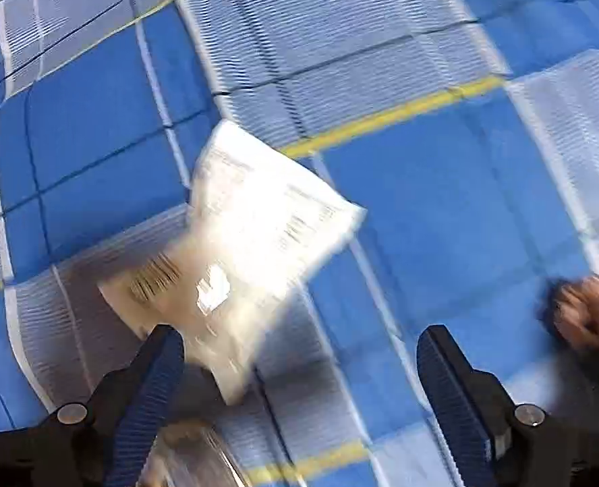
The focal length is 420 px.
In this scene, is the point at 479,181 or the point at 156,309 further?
the point at 479,181

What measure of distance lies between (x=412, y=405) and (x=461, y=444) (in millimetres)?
125

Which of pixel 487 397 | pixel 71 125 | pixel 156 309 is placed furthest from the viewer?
pixel 71 125

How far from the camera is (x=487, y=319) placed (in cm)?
20.3

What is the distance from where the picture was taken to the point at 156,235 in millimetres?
218

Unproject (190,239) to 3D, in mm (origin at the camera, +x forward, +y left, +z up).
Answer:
(186, 50, 1)

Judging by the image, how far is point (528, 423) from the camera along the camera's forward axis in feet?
0.228

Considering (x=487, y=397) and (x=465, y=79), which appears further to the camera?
(x=465, y=79)

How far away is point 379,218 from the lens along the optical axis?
0.216m

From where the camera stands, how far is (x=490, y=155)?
21.8 centimetres

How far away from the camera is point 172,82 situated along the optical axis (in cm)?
23.4

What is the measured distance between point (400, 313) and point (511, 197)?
0.093 metres

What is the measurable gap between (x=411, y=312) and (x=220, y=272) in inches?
3.86

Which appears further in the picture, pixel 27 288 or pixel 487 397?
pixel 27 288

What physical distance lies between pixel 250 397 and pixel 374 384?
0.206 ft

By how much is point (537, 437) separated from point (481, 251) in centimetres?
15.7

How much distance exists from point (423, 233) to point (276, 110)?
0.349 ft

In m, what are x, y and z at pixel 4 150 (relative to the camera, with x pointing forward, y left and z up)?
(0.233, 0.208, 0.062)

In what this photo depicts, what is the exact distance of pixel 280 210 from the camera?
19.9 centimetres

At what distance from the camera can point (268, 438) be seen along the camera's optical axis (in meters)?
0.193

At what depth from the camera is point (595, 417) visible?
0.185 meters

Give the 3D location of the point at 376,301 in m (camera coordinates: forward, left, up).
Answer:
(0.208, -0.039, -0.030)

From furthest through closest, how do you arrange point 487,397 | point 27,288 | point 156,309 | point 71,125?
point 71,125
point 27,288
point 156,309
point 487,397
